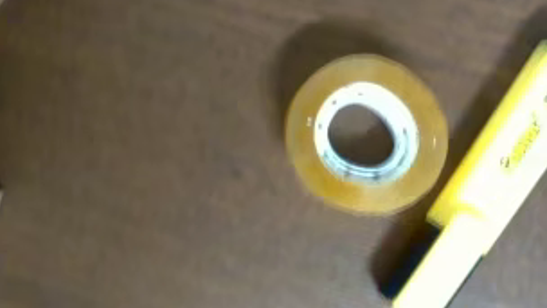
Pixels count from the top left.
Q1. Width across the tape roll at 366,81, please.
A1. 2.1 inches

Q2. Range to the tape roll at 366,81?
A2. 8.1 inches

